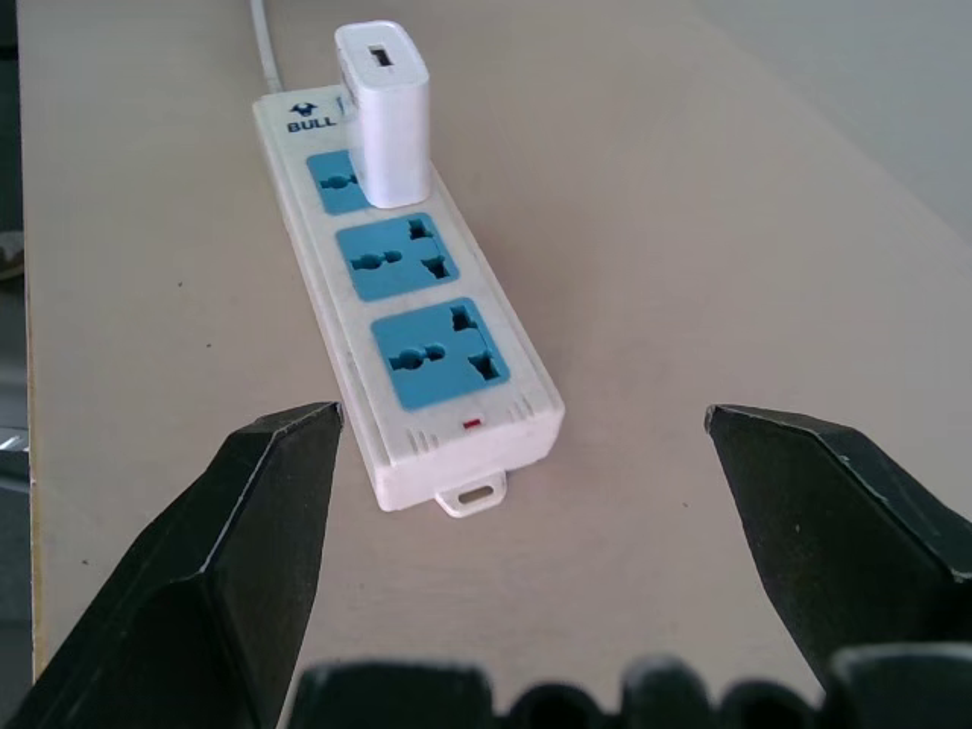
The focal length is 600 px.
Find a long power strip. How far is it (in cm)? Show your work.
Pixel: (407, 306)
Edge pixels: (318, 323), (486, 264)
Span in the image = √((486 - 318)² + (323 - 264)²) = 178 px
True span ≈ 5.7 cm
Depth = focal length · true span / span in the image = 600 · 5.7 / 178 = 19.2 cm
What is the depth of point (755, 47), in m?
0.375
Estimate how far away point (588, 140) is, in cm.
30.8
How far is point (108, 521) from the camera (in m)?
0.181
